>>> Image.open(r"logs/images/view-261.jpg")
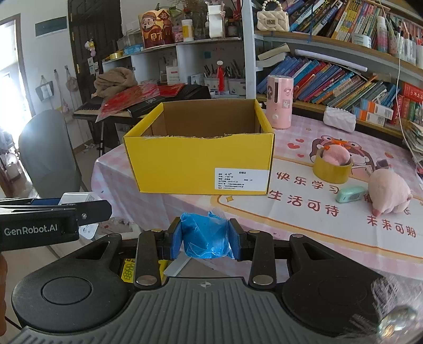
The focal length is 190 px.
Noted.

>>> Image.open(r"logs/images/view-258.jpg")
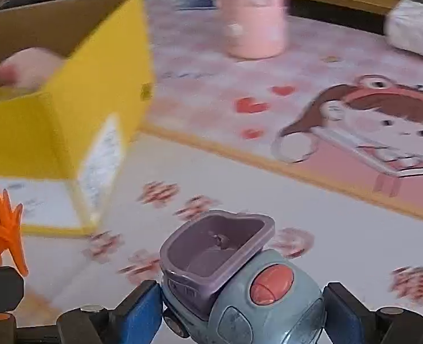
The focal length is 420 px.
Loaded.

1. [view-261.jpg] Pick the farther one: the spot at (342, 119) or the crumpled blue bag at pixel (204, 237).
the spot at (342, 119)
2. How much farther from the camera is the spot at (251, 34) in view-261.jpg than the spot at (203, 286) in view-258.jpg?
18.5 inches
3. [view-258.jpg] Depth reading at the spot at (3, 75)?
14.5 inches
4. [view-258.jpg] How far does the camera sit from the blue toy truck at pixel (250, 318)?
4.3 inches
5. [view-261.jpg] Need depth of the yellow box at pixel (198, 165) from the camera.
12.2 inches
